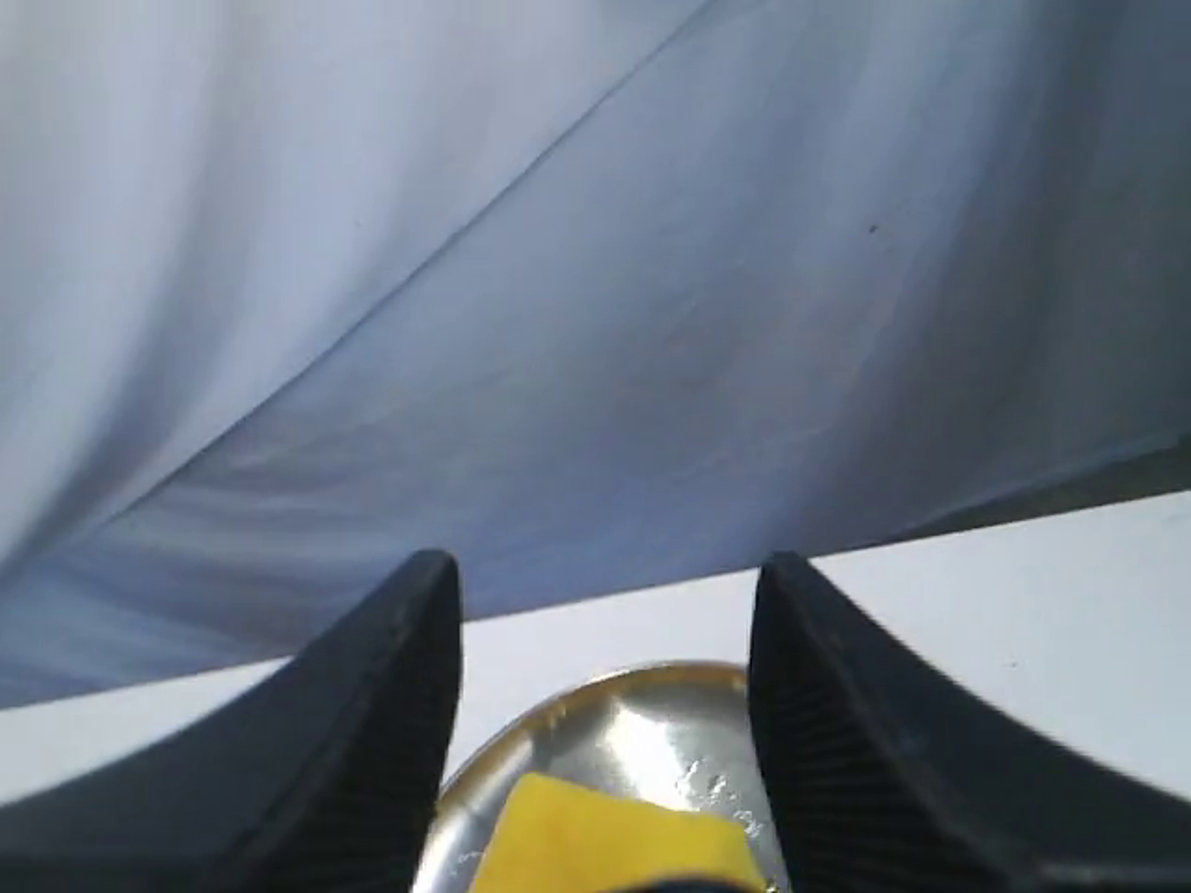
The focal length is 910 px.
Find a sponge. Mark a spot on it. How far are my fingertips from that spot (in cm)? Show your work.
Where the fingertips would meet: pixel (605, 666), depth ≈ 12.0 cm
Sponge: pixel (615, 834), depth ≈ 36.2 cm
Ahead = object depth - fingertip depth = 36.2 - 12.0 = 24.2 cm
Right of the fingertips ≈ 0.7 cm
Down from the fingertips ≈ 13.3 cm
Straight-line distance = sqrt(ahead^2 + right^2 + down^2) = sqrt(24.2^2 + 0.7^2 + 13.3^2) = 27.6 cm
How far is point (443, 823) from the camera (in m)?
0.45
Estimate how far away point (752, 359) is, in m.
1.07
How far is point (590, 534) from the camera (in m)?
1.23
